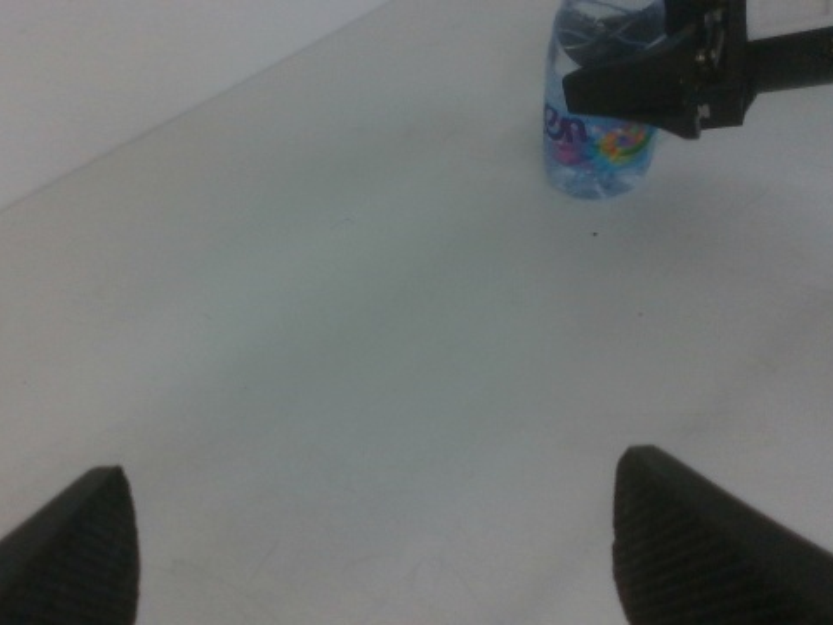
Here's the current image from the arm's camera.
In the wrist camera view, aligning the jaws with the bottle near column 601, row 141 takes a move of 13cm right and 0cm up.
